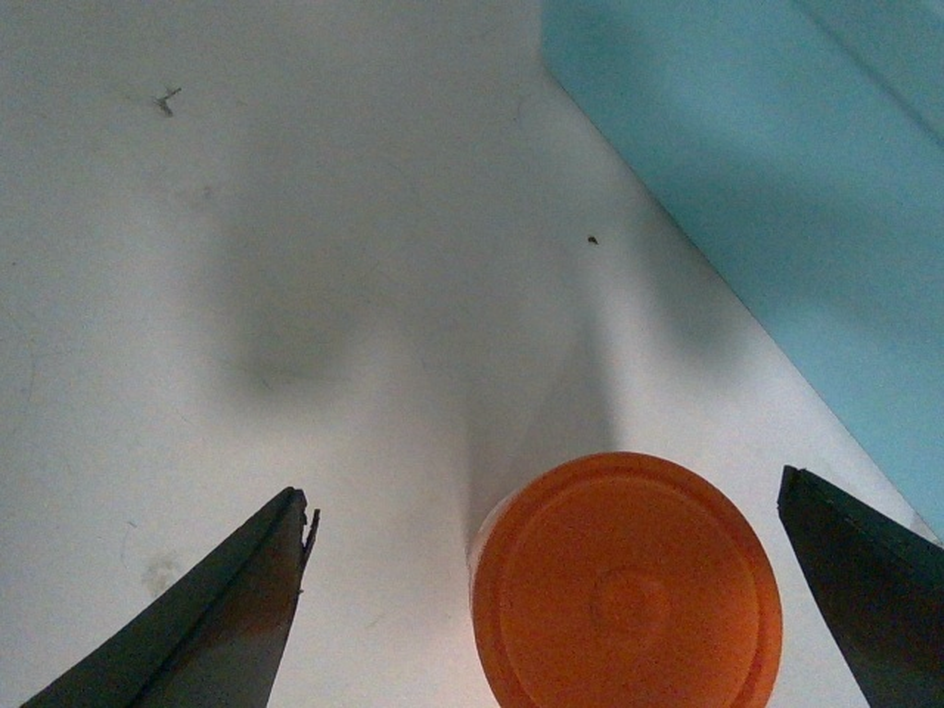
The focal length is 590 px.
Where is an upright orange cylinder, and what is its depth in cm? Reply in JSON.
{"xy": [627, 583], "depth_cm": 8.5}
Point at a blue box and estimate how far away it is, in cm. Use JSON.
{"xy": [739, 148], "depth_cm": 13.8}
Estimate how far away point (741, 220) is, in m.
0.152
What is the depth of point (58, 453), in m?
0.154
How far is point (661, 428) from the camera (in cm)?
16.8
